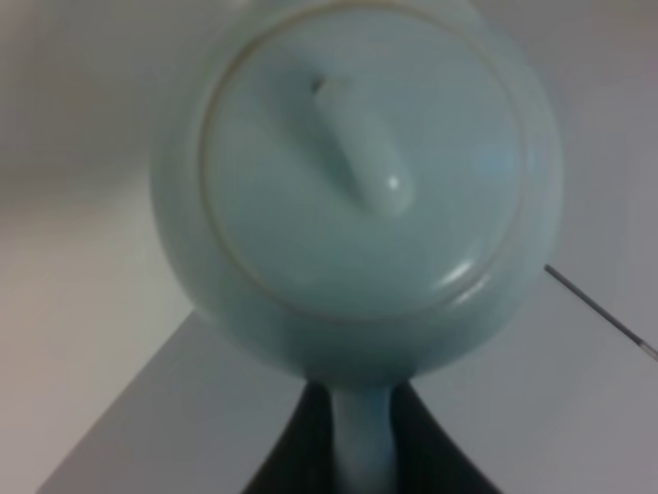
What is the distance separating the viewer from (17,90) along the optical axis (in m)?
0.154

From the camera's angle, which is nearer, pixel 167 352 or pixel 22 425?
pixel 22 425

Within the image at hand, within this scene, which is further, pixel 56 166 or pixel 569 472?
pixel 569 472

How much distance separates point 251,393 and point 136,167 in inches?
7.22

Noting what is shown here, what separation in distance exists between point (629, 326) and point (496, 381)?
81 mm

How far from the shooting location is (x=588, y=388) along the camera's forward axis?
361mm

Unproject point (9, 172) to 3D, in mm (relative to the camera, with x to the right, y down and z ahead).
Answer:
(-86, -20, 169)

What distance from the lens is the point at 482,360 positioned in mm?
381

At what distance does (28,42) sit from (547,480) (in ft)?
1.127

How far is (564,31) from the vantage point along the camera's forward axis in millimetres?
370

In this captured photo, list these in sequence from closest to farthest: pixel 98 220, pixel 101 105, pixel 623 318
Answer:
pixel 101 105
pixel 98 220
pixel 623 318

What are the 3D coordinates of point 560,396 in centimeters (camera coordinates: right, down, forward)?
(13.3, 8.6, 36.7)

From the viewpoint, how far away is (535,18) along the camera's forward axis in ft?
1.228

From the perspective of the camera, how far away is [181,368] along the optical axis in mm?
338

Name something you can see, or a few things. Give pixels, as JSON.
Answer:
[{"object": "handle", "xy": [360, 444]}]

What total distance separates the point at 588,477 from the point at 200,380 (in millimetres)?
223

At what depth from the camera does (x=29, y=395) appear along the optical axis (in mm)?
248

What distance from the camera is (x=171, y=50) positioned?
182 mm
